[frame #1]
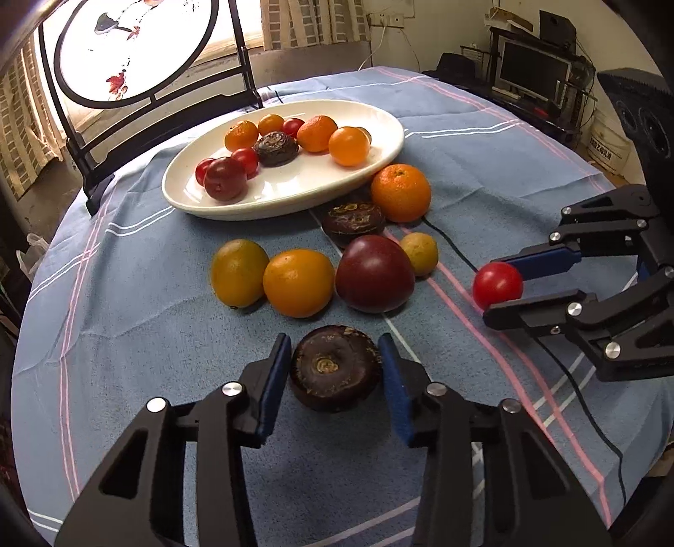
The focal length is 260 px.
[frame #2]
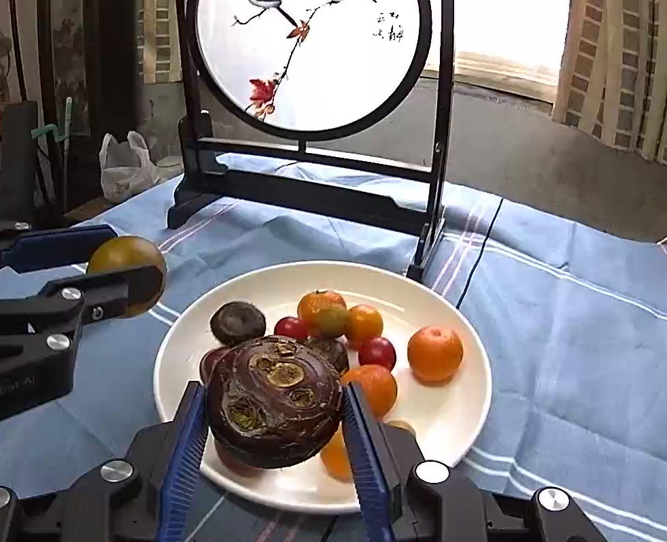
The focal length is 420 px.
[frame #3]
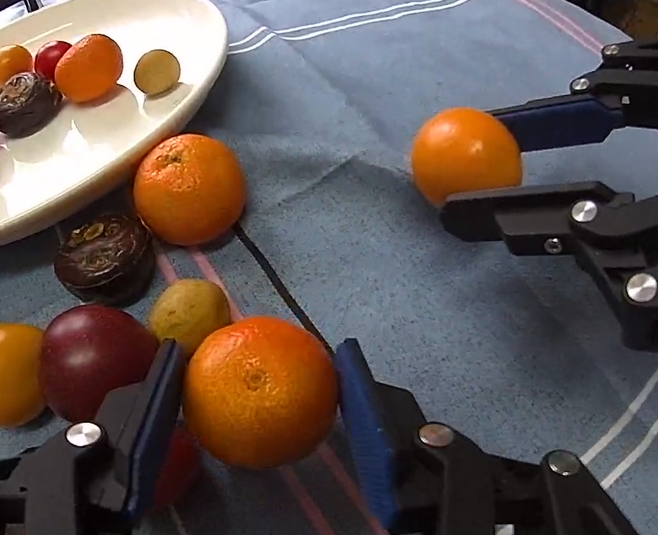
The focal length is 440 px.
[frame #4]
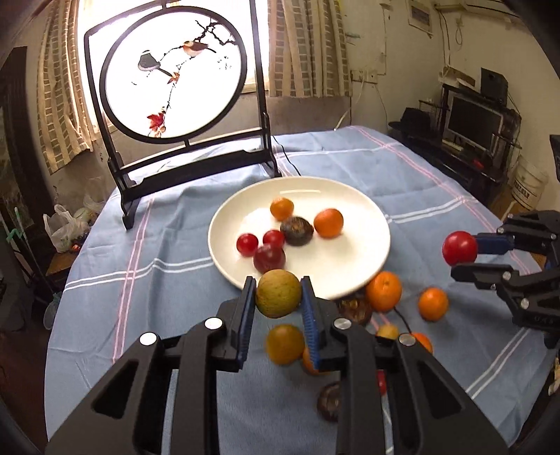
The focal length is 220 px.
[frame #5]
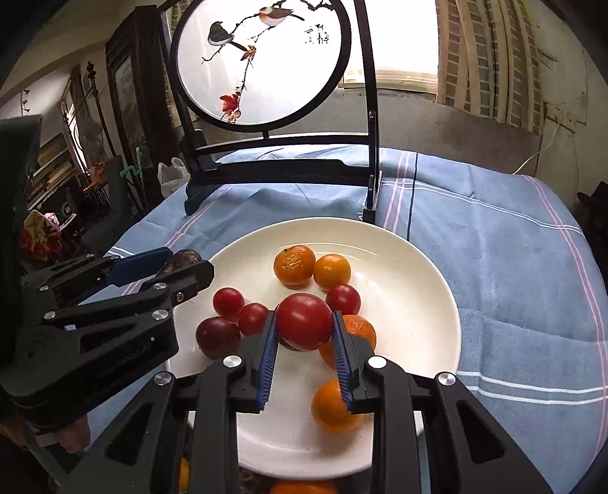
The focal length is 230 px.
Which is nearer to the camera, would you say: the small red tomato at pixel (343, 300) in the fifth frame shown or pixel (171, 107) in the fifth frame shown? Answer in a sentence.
Of the small red tomato at pixel (343, 300) in the fifth frame shown and pixel (171, 107) in the fifth frame shown, the camera is closer to the small red tomato at pixel (343, 300) in the fifth frame shown.
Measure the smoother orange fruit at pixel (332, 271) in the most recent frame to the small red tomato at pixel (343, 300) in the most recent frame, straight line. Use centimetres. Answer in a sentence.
The vector from the smoother orange fruit at pixel (332, 271) in the most recent frame to the small red tomato at pixel (343, 300) in the most recent frame has a length of 3.1cm.
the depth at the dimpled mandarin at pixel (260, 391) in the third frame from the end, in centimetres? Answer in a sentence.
Seen from the camera, the dimpled mandarin at pixel (260, 391) in the third frame from the end lies at a depth of 10.3cm.
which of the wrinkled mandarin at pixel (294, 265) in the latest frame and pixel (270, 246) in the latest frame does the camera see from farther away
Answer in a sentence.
Of the wrinkled mandarin at pixel (294, 265) in the latest frame and pixel (270, 246) in the latest frame, the camera is farther from pixel (270, 246) in the latest frame.
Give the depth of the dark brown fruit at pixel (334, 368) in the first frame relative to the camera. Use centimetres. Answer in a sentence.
The picture puts the dark brown fruit at pixel (334, 368) in the first frame at a depth of 10.9cm.
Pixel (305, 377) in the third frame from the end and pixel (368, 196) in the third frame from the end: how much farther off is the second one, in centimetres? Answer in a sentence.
Seen from the camera, pixel (368, 196) in the third frame from the end lies further off than pixel (305, 377) in the third frame from the end by about 7.7cm.
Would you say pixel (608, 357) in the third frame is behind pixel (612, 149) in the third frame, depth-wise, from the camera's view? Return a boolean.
False
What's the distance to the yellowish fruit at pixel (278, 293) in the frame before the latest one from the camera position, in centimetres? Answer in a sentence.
The yellowish fruit at pixel (278, 293) in the frame before the latest one lies at roughly 10.5cm from the camera.
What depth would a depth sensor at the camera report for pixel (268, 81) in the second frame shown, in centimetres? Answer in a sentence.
The depth of pixel (268, 81) in the second frame shown is 47.0cm.
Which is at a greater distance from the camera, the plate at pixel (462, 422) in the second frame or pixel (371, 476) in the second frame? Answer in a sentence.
Checking the plate at pixel (462, 422) in the second frame against pixel (371, 476) in the second frame, the farther from the camera turns out to be the plate at pixel (462, 422) in the second frame.
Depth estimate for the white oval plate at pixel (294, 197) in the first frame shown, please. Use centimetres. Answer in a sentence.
The camera is separated from the white oval plate at pixel (294, 197) in the first frame shown by 15.9cm.
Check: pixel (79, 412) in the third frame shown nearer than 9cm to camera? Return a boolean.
False
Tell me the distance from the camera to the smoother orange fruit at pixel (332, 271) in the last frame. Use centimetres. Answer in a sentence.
The distance between the lens and the smoother orange fruit at pixel (332, 271) in the last frame is 21.0cm.
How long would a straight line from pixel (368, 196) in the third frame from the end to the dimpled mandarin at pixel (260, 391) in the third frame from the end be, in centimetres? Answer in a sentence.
The direct distance between pixel (368, 196) in the third frame from the end and the dimpled mandarin at pixel (260, 391) in the third frame from the end works out to 10.6cm.
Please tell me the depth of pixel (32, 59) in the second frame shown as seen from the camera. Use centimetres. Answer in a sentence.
From where the picture was taken, pixel (32, 59) in the second frame shown is about 146.5cm away.
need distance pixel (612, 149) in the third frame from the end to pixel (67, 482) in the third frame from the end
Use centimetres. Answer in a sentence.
The Euclidean distance from pixel (612, 149) in the third frame from the end to pixel (67, 482) in the third frame from the end measures 28.2cm.
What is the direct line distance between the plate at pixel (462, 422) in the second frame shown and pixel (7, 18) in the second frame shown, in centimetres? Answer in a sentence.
The distance from the plate at pixel (462, 422) in the second frame shown to pixel (7, 18) in the second frame shown is 276.4cm.
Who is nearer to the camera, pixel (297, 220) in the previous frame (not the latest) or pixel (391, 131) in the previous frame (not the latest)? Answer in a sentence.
Comparing pixel (297, 220) in the previous frame (not the latest) with pixel (391, 131) in the previous frame (not the latest), the nearer to the camera is pixel (297, 220) in the previous frame (not the latest).
